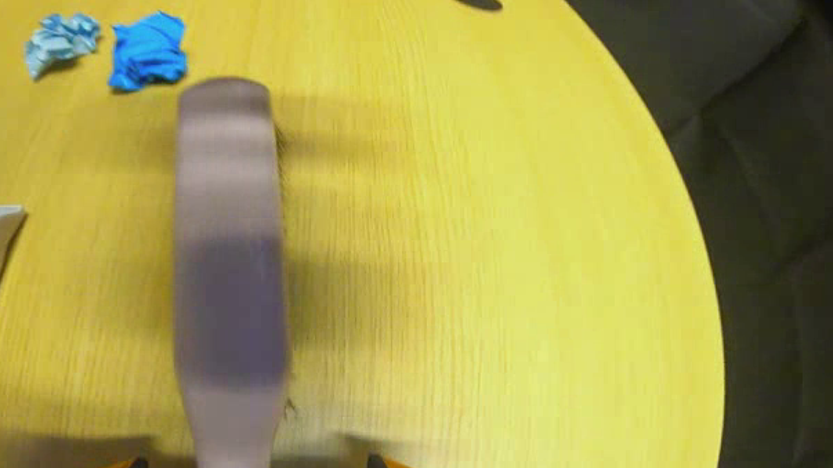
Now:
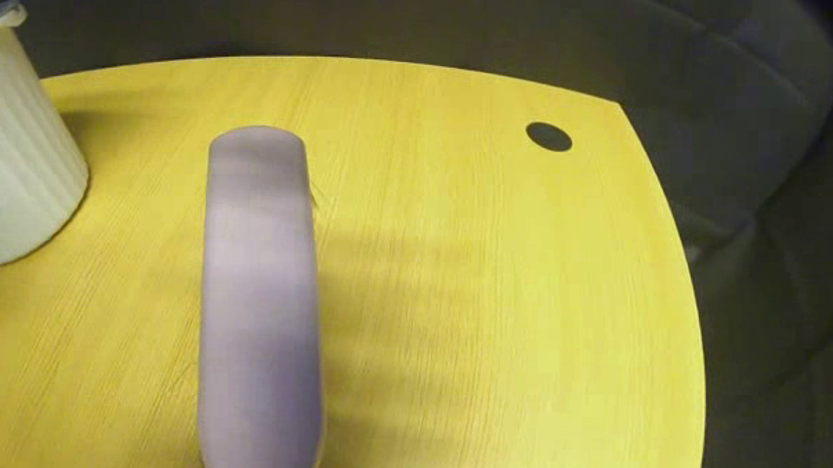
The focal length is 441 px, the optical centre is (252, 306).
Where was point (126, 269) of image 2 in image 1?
hidden
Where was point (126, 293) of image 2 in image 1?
hidden
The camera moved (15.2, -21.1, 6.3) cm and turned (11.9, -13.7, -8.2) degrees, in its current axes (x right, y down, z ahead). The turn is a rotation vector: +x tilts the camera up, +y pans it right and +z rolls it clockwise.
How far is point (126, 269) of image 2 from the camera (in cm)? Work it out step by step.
In image 1: hidden, so can't triangulate
Depth by eye ≈ 32.9 cm
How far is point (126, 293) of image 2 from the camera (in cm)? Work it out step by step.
In image 1: hidden, so can't triangulate
Depth by eye ≈ 32.0 cm
